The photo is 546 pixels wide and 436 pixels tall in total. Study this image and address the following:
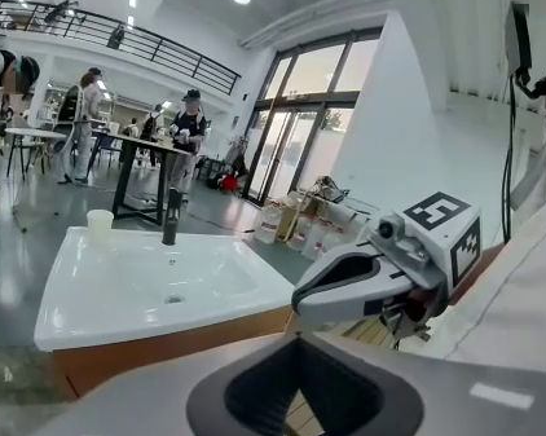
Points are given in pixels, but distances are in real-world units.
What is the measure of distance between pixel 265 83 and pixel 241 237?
197.43 inches

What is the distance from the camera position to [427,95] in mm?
1863

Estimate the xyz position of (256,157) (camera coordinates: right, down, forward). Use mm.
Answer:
(-407, -1482, 4748)

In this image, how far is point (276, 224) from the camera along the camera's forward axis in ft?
7.841

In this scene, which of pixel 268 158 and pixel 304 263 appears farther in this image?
pixel 268 158

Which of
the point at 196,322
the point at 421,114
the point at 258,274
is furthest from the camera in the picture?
the point at 421,114

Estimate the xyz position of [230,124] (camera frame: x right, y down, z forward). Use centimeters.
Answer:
(-123.7, -267.4, 545.2)

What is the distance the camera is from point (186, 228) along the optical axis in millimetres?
2017

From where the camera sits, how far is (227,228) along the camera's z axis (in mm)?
2436

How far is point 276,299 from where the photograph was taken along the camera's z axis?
1.586 feet

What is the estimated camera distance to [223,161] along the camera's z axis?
5.059 meters

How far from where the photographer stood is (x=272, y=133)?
4.537 meters

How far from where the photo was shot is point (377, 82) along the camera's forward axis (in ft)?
7.894

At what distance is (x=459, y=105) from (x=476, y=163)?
78.5 centimetres

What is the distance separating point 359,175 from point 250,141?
345.0cm

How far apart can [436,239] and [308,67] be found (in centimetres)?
524.8
